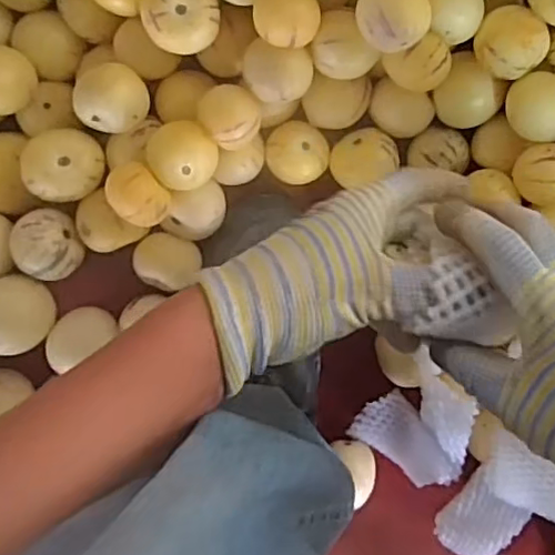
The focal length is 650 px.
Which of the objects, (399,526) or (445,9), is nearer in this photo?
(445,9)

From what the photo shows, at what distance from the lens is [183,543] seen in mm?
218

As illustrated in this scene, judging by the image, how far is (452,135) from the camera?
1.571 ft

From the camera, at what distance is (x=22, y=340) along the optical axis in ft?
1.720

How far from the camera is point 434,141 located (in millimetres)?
482

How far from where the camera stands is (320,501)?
40.2 centimetres

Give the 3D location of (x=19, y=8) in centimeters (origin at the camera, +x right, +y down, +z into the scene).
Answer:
(-19.1, -20.2, 49.1)

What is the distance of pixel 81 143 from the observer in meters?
0.481

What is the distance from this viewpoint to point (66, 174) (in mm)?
479

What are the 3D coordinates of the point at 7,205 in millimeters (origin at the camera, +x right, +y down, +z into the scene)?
(-199, -58, 520)

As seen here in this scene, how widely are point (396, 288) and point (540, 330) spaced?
0.220ft

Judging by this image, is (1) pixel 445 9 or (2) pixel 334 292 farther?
(1) pixel 445 9

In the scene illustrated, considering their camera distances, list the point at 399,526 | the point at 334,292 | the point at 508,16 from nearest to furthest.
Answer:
1. the point at 334,292
2. the point at 508,16
3. the point at 399,526

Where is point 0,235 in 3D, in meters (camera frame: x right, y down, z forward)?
(-0.196, -0.034, 0.505)

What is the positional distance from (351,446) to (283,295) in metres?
0.289

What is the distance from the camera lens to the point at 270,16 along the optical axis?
0.416 m

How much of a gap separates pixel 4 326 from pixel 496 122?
1.290 feet

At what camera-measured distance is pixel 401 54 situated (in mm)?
433

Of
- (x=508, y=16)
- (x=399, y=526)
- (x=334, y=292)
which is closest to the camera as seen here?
(x=334, y=292)

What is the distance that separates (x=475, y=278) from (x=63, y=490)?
0.194m

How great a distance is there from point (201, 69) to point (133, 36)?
53 millimetres

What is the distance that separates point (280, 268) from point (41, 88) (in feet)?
0.974
